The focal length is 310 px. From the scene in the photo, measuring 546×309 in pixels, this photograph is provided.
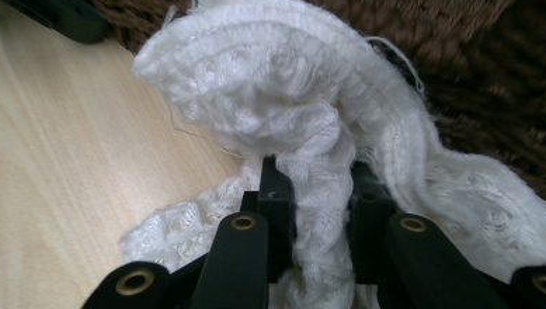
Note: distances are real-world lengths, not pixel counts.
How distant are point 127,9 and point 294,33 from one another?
0.09 metres

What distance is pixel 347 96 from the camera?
0.08 metres

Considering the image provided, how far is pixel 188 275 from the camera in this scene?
0.06 metres

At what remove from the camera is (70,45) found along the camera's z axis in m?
0.17

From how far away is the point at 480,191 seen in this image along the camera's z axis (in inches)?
3.33

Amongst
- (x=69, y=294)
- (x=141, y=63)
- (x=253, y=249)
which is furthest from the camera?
(x=69, y=294)

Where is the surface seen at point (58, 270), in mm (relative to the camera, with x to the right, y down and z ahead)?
(-80, 43, 116)

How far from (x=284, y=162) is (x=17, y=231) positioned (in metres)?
0.11

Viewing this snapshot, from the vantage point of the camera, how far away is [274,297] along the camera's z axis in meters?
0.08

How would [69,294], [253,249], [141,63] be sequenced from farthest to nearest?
[69,294] → [141,63] → [253,249]

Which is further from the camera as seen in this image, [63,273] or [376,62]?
[63,273]

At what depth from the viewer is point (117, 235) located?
4.78 inches

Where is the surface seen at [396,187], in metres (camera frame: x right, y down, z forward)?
(0.036, 0.010, 0.088)

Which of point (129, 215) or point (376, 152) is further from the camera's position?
point (129, 215)

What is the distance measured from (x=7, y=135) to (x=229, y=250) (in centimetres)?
14.1

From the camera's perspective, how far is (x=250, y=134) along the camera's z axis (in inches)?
3.40

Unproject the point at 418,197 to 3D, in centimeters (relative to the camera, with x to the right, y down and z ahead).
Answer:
(4.2, 1.2, 8.6)

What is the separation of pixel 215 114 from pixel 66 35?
12.1 centimetres

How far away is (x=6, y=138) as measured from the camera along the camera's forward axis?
5.53 inches

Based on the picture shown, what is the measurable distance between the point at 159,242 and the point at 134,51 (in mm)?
109

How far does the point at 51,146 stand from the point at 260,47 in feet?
0.38

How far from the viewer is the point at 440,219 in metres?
0.09

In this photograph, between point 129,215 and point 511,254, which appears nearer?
point 511,254
